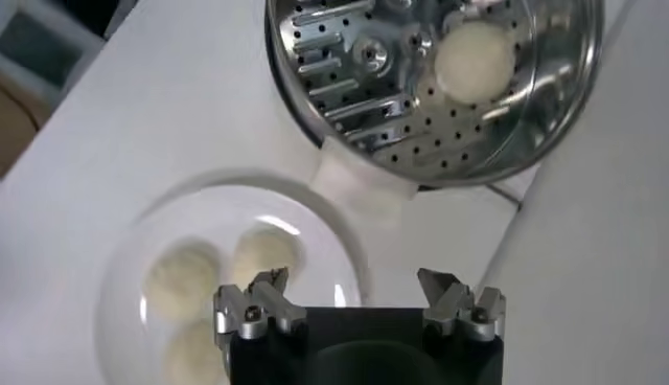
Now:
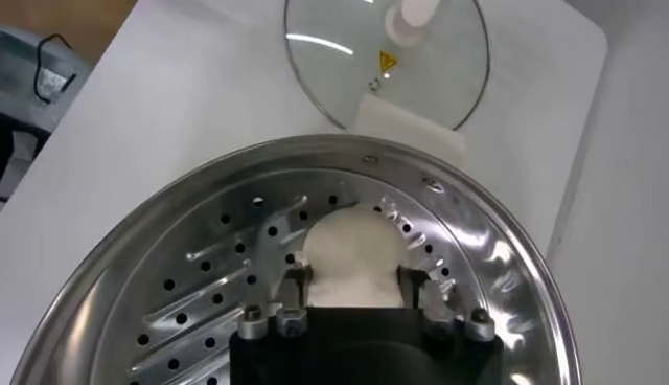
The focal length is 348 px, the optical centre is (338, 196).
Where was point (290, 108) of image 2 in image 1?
out of view
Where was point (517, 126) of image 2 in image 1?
out of view
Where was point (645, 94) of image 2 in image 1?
out of view
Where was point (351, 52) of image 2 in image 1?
out of view
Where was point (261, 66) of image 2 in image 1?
out of view
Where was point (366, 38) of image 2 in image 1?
out of view
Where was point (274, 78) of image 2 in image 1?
out of view
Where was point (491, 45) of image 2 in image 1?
out of view
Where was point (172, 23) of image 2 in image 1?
out of view
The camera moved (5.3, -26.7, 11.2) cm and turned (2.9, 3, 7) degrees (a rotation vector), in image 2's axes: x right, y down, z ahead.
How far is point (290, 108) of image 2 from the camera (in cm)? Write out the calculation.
Same point in image 1: out of view, so can't triangulate
Depth ≈ 40.9 cm
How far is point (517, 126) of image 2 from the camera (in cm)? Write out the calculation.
Same point in image 1: out of view, so can't triangulate
Depth ≈ 49.4 cm
